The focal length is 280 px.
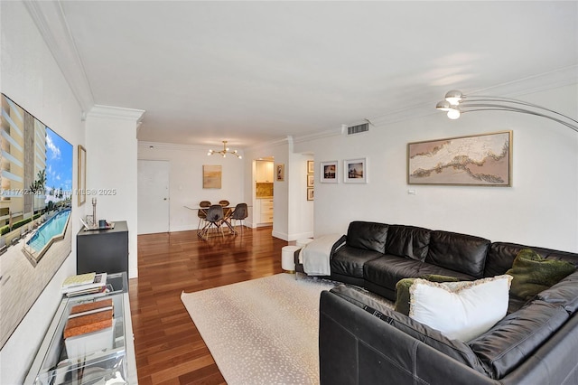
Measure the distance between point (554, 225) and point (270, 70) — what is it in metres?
3.12

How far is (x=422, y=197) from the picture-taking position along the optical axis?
3.86 meters

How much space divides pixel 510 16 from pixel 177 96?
312 cm

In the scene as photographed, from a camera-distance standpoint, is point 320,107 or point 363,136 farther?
point 363,136

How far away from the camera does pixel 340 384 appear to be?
1.52 metres

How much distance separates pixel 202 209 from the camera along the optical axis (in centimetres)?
711

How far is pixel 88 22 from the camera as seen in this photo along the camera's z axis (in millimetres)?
1789

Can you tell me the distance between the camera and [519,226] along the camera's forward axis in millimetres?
2965

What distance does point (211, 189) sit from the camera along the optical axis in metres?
8.20

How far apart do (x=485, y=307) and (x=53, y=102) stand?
2903mm

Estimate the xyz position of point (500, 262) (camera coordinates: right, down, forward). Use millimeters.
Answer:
(2056, 679, 2705)

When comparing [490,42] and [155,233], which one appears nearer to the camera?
[490,42]

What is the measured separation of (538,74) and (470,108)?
69 centimetres

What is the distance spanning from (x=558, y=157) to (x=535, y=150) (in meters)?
0.20

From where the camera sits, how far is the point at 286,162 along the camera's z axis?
21.3 feet

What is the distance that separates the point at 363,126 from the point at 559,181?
261 cm

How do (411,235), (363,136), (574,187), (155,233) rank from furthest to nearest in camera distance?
(155,233) > (363,136) > (411,235) > (574,187)

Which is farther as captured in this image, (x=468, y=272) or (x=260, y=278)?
(x=260, y=278)

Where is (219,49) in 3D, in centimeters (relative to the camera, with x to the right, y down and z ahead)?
(-54, -110, 214)

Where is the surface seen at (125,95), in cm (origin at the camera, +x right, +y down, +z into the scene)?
(-190, -113, 323)

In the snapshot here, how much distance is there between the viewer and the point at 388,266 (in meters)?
3.13

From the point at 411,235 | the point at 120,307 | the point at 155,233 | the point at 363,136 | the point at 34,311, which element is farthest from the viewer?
the point at 155,233

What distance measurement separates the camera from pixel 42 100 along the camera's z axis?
164 cm
